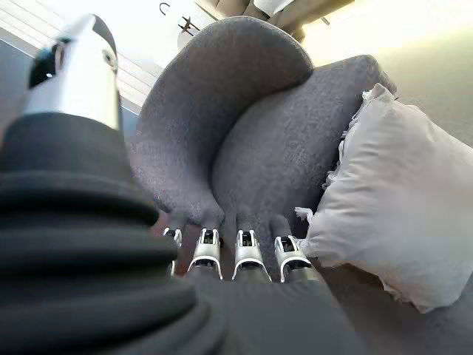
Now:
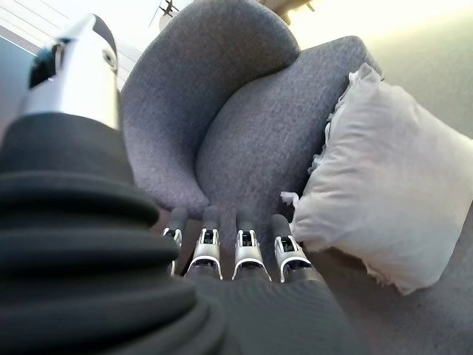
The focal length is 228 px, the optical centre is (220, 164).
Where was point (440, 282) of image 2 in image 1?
[460, 302]
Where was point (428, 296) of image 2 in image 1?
[447, 316]
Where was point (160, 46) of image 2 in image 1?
[179, 65]
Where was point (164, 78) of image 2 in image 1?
[182, 94]
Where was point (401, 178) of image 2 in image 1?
[416, 197]
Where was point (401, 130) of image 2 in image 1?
[415, 150]
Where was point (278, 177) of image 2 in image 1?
[292, 193]
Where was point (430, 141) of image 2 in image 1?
[445, 161]
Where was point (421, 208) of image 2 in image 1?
[437, 228]
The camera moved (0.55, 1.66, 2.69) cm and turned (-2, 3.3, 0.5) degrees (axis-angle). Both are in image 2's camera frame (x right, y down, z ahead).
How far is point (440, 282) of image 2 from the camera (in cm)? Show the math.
Same point in image 1: (460, 302)
Lens distortion: too large to triangulate
Depth ≈ 50.6 cm
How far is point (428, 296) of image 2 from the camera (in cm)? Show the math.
Same point in image 1: (447, 316)
Lens distortion: too large to triangulate
Depth ≈ 51.2 cm
